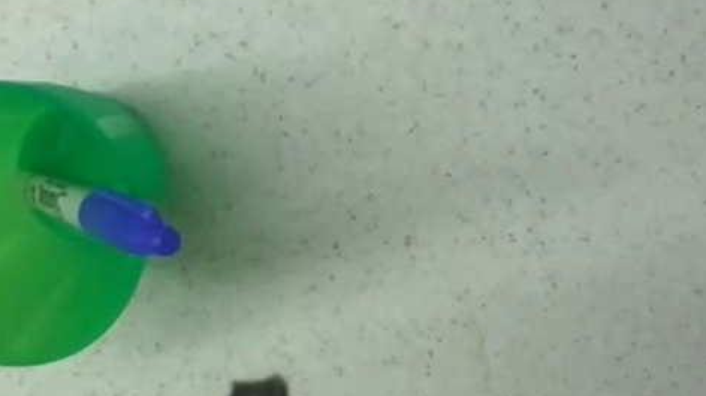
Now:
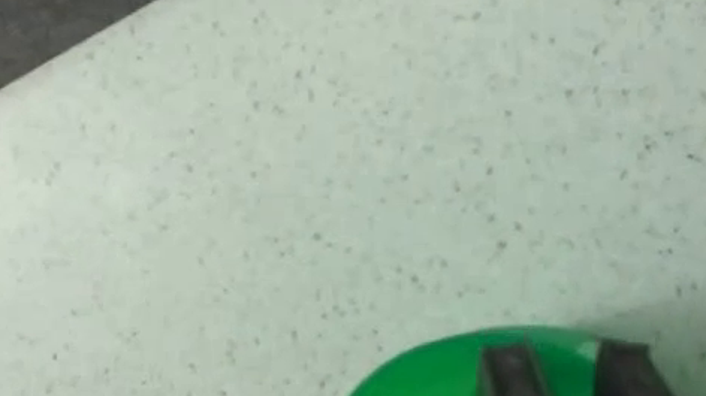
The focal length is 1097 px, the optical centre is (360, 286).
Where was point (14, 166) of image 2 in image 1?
out of view
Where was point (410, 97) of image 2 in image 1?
out of view
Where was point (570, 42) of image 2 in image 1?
out of view
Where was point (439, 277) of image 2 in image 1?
hidden
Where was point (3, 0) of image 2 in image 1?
out of view
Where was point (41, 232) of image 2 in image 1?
out of view
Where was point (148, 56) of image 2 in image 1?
out of view
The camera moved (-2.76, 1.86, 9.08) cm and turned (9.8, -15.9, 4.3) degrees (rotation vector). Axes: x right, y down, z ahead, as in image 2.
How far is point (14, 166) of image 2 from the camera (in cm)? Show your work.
Same point in image 1: out of view, so can't triangulate
Depth: about 34.0 cm
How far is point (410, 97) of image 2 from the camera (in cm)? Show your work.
Same point in image 1: out of view, so can't triangulate
Depth: about 29.5 cm
